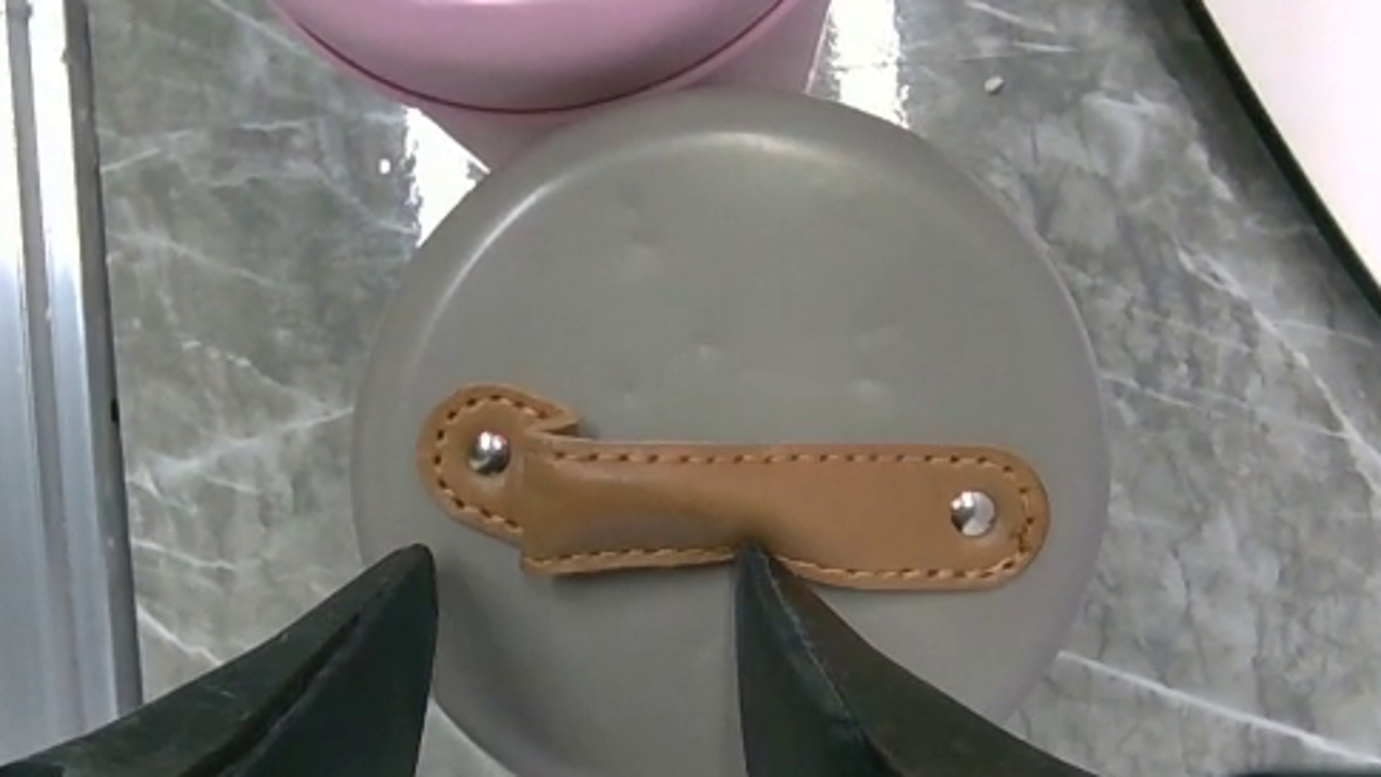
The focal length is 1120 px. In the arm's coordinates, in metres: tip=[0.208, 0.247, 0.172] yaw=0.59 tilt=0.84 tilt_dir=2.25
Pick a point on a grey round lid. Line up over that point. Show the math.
Grey round lid: pixel (721, 266)
Going straight down, the gripper lands at: (579, 577)
Error right in the picture ≈ 0.018 m
Error up in the picture ≈ 0.041 m
Picture right, in the arm's axes = (cos(yaw), sin(yaw)) = (cos(0.59), sin(0.59)) = (0.831, 0.556)
Picture up, in the arm's axes = (-sin(yaw), cos(yaw)) = (-0.556, 0.831)
Move = error right · picture right + error up · picture up = 0.018 · (0.831, 0.556) + 0.041 · (-0.556, 0.831) = (-0.008, 0.044) m
Target = tip + move = (0.208, 0.247) + (-0.008, 0.044) = (0.200, 0.291) m
Length of the move = √((-0.008)² + 0.044²) = 0.045 m
Already lined up (within 0.02 m)? 0.045 ≥ 0.02, so no
